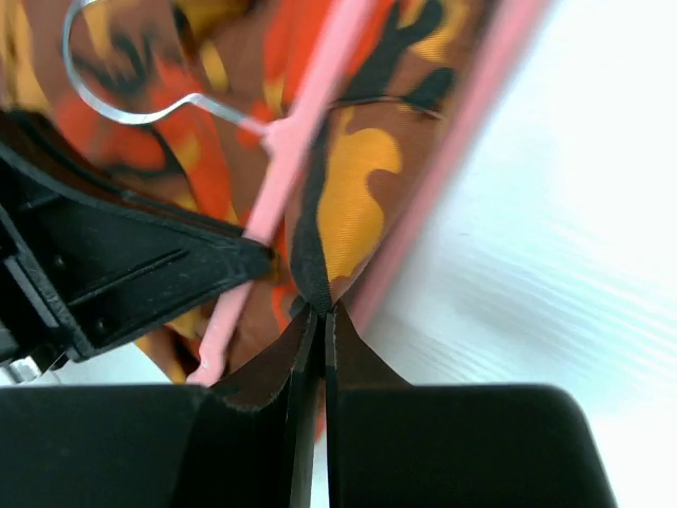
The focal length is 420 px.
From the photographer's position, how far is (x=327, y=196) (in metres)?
0.163

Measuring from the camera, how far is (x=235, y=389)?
7.4 cm

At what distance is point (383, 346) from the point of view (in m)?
0.223

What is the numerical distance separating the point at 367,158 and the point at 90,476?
14.8cm

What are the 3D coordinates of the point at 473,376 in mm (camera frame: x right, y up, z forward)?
(64, -57, 199)

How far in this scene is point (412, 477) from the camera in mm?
29

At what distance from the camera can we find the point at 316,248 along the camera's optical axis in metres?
0.155

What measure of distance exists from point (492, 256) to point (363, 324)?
0.074 m

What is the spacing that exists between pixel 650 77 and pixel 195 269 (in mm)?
201

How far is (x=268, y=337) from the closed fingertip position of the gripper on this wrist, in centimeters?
7.0

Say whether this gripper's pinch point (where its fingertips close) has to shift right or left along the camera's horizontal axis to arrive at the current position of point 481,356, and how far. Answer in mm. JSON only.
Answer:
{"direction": "right", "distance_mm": 72}

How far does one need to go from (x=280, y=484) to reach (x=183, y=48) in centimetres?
25.9

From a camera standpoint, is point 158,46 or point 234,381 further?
point 158,46

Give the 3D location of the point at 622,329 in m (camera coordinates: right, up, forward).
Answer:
(0.115, -0.030, 0.168)

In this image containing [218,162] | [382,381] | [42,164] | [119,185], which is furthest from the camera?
[218,162]

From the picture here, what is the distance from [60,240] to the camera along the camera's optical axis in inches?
6.56

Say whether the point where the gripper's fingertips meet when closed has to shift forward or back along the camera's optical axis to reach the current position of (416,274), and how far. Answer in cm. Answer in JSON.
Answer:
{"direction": "forward", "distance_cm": 6.2}

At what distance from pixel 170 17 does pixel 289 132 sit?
131 mm

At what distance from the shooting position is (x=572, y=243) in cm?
17.6

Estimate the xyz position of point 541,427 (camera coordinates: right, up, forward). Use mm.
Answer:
(15, -13, 31)

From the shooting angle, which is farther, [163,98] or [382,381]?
[163,98]

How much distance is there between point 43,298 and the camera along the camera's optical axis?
0.160m

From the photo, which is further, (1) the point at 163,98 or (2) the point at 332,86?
(1) the point at 163,98

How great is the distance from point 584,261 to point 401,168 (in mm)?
87

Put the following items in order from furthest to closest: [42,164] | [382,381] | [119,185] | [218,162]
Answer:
[218,162] → [119,185] → [42,164] → [382,381]

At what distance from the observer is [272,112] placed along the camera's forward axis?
0.222m

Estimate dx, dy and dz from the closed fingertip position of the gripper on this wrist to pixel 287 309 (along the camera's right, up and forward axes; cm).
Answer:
(-2.0, -0.6, 5.2)
